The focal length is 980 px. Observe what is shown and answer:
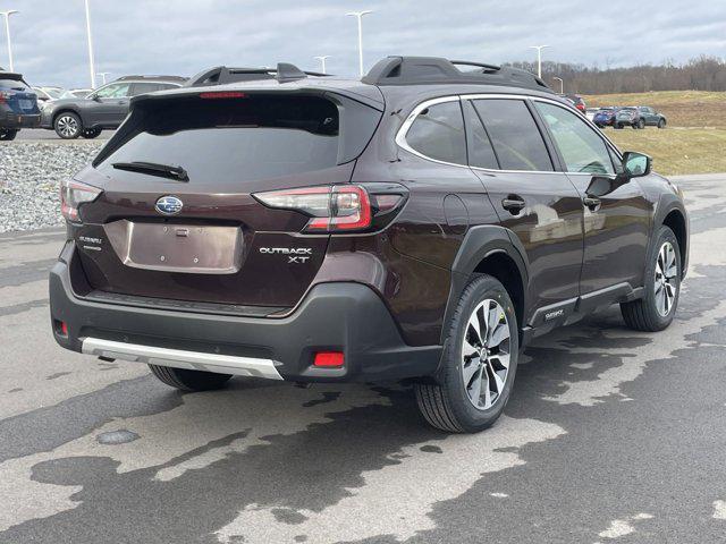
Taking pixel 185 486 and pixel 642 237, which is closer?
pixel 185 486

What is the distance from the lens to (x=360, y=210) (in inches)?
159

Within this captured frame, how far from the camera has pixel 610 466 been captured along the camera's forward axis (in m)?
4.27

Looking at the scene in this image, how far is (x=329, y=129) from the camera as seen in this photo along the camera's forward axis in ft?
14.1

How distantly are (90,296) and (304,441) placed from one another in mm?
1221

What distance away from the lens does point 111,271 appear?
451 cm

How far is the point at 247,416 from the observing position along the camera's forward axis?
5.10 metres

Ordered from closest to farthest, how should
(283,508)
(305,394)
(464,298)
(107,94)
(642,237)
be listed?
(283,508), (464,298), (305,394), (642,237), (107,94)

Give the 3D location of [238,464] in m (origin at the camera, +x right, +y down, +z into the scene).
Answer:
(-0.55, 0.85, 4.35)

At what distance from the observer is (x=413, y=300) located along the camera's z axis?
13.9 feet

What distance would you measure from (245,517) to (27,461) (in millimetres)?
1274

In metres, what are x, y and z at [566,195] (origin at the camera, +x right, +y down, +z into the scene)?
(1.16, -0.44, 5.59)

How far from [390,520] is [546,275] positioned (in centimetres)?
207

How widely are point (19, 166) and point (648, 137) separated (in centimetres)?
2857

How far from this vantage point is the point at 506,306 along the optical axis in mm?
4941

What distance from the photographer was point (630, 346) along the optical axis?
6695 millimetres

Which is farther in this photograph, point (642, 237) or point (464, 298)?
point (642, 237)

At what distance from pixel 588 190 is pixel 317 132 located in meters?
2.20

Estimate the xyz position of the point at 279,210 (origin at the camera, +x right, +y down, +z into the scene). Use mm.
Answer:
(-346, -256, 4062)

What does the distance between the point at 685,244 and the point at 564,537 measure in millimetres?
4469

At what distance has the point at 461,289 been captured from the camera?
4.54 m

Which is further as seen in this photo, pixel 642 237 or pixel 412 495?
pixel 642 237

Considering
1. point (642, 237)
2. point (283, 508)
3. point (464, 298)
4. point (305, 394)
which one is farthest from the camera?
point (642, 237)
